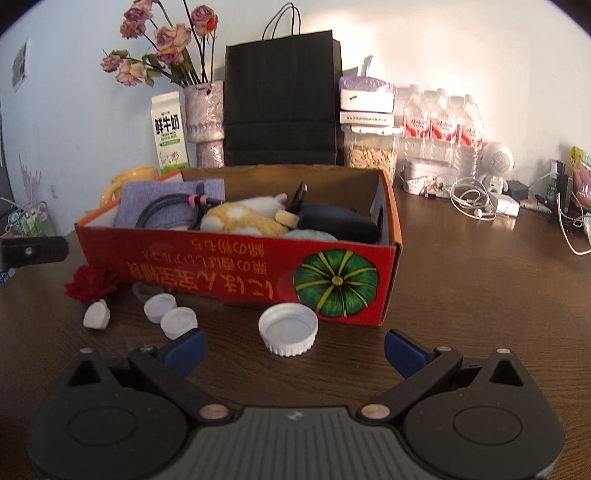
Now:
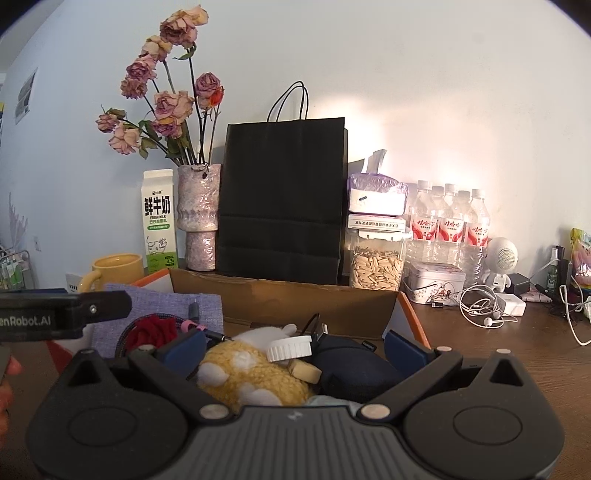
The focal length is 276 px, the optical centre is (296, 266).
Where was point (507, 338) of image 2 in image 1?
[496, 229]
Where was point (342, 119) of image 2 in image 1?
[330, 31]
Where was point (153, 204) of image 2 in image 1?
[163, 123]
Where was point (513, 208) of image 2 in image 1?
[509, 117]
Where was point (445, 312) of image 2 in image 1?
[438, 204]
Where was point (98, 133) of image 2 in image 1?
[104, 75]
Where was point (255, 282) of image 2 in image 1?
[254, 168]
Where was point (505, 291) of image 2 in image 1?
[502, 193]
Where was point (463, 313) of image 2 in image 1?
[454, 204]
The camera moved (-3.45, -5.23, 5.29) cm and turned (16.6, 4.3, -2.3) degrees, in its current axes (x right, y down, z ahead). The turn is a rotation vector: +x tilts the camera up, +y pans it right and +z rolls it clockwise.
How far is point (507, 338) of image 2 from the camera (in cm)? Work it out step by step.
In image 1: (496, 229)
Lens distortion: too large to triangulate
Depth by eye ~ 32.2 cm
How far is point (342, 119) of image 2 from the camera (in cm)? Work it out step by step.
In image 1: (330, 31)
Lens distortion: too large to triangulate
Depth by eye ~ 43.3 cm
